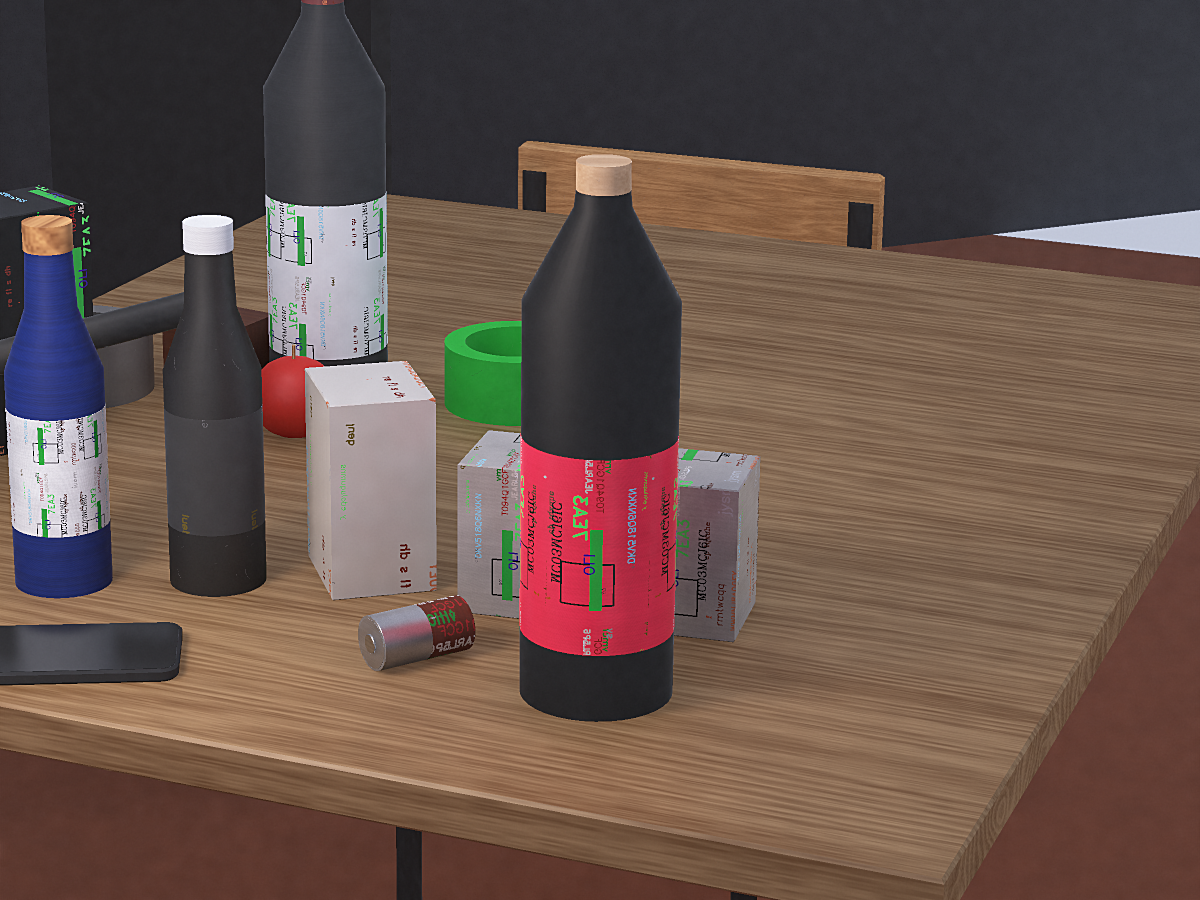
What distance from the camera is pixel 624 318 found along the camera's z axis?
5.161 ft

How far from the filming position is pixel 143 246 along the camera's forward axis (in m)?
3.605

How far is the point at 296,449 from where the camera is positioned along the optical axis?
2079mm

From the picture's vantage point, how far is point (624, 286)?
1.576 meters

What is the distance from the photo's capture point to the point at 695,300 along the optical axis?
8.042 feet

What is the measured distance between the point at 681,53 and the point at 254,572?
412.0cm

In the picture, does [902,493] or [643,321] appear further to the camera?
[902,493]

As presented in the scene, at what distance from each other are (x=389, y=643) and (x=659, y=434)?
214 millimetres

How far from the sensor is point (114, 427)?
6.952 feet

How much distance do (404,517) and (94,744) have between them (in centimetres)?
26.1

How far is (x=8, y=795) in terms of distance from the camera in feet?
11.986

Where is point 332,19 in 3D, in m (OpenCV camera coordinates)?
(-0.190, -0.306, 2.094)

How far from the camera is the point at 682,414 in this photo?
7.105ft

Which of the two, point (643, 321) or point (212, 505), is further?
point (212, 505)

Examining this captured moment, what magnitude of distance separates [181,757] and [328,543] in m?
0.226

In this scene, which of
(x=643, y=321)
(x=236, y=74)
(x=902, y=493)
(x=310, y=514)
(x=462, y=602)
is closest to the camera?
(x=643, y=321)

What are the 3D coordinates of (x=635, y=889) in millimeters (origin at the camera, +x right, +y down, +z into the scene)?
(42, 514, 3441)
